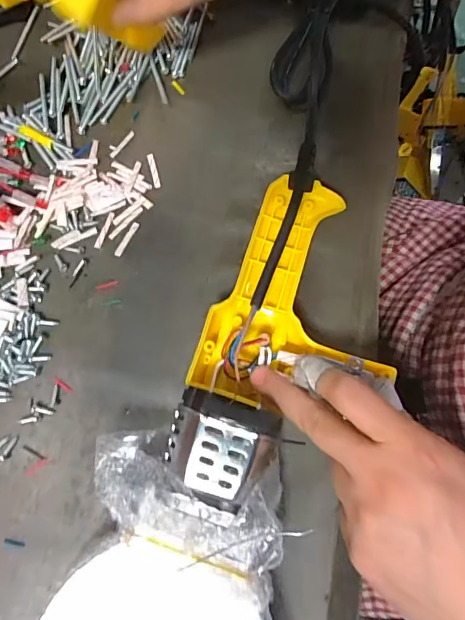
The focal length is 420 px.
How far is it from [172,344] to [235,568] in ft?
0.408

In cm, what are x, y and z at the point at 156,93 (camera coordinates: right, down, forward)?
(-6.3, -18.1, 32.4)

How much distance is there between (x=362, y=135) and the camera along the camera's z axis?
0.337m

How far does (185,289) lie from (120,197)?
0.281ft

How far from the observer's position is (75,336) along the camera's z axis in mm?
280

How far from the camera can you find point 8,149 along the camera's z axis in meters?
0.302

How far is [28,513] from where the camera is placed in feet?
0.854

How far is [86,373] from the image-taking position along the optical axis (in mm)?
276

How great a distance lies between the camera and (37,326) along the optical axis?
0.277m

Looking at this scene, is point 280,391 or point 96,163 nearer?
point 280,391

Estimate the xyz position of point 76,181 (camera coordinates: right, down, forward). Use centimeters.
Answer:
(-11.6, -9.7, 29.9)

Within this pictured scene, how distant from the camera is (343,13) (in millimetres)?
346

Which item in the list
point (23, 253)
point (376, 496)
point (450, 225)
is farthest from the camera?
point (450, 225)

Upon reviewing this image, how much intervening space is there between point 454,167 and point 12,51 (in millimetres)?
986

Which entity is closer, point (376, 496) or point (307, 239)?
point (376, 496)

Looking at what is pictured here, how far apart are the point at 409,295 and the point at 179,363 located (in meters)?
0.226

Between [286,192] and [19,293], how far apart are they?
0.634 ft

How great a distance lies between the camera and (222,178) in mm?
311

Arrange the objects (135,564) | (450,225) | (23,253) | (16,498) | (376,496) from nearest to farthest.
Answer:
(376,496)
(135,564)
(16,498)
(23,253)
(450,225)

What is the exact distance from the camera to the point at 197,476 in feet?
0.737

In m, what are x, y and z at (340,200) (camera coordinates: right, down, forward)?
(0.073, -0.075, 0.277)

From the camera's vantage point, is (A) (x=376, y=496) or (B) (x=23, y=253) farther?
(B) (x=23, y=253)
